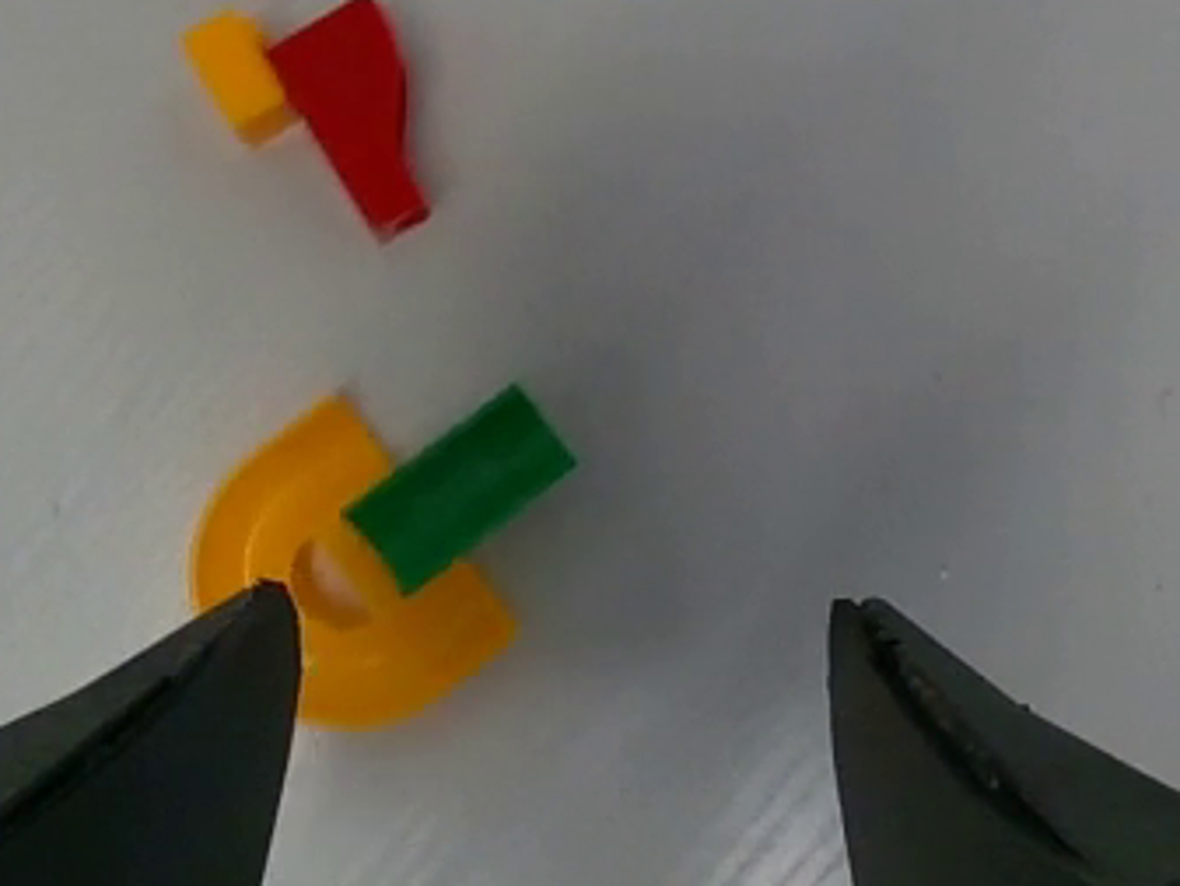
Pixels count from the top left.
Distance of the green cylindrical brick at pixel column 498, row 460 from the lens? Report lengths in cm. It's roughly 20 cm from the lens.
